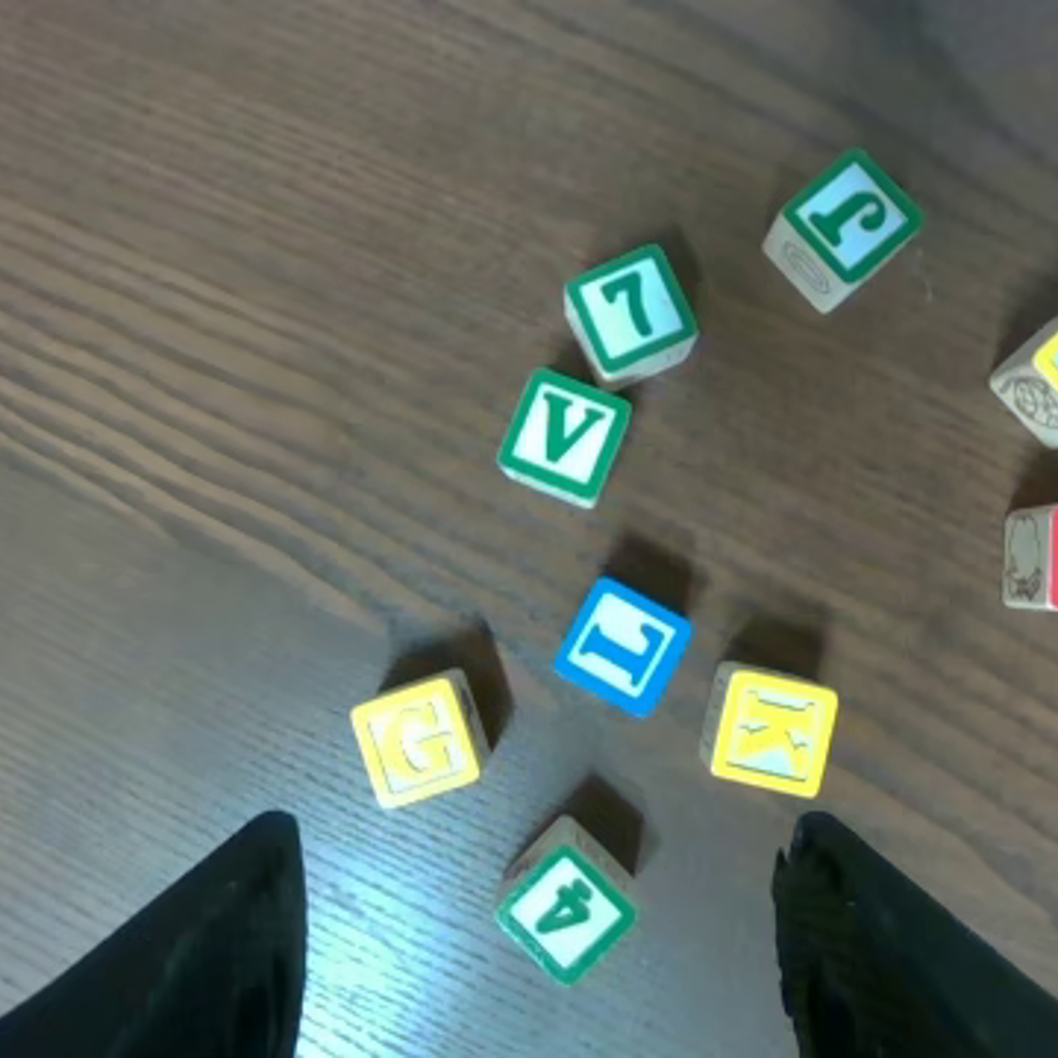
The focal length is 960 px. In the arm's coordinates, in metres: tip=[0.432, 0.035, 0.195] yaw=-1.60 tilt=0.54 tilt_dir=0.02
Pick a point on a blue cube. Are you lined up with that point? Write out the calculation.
Blue cube: at (627, 642)
Going straight down, the gripper lands at: (548, 691)
Error right in the picture ≈ 0.022 m
Error up in the picture ≈ 0.017 m
Picture right, in the arm's axes = (cos(yaw), sin(yaw)) = (cos(-1.60), sin(-1.60)) = (-0.029, -1.000)
Picture up, in the arm's axes = (-sin(yaw), cos(yaw)) = (1.000, -0.029)
Move = error right · picture right + error up · picture up = 0.022 · (-0.029, -1.000) + 0.017 · (1.000, -0.029) = (0.016, -0.022) m
Goal = tip + move = (0.432, 0.035) + (0.016, -0.022) = (0.448, 0.013) m
Length of the move = √(0.016² + (-0.022)²) = 0.027 m
Lined up (within 0.02 m)? 0.027 ≥ 0.02, so no
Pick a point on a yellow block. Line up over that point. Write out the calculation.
Yellow block: at (418, 724)
Going straight down, the gripper lands at: (548, 691)
Error right in the picture ≈ -0.036 m
Error up in the picture ≈ -0.007 m
Picture right, in the arm's axes = (cos(yaw), sin(yaw)) = (cos(-1.60), sin(-1.60)) = (-0.029, -1.000)
Picture up, in the arm's axes = (-sin(yaw), cos(yaw)) = (1.000, -0.029)
Move = error right · picture right + error up · picture up = -0.036 · (-0.029, -1.000) + (-0.007) · (1.000, -0.029) = (-0.006, 0.036) m
Goal = tip + move = (0.432, 0.035) + (-0.006, 0.036) = (0.426, 0.071) m
Length of the move = √((-0.006)² + 0.036²) = 0.036 m
Lined up before moving (within 0.02 m)? 0.036 ≥ 0.02, so no
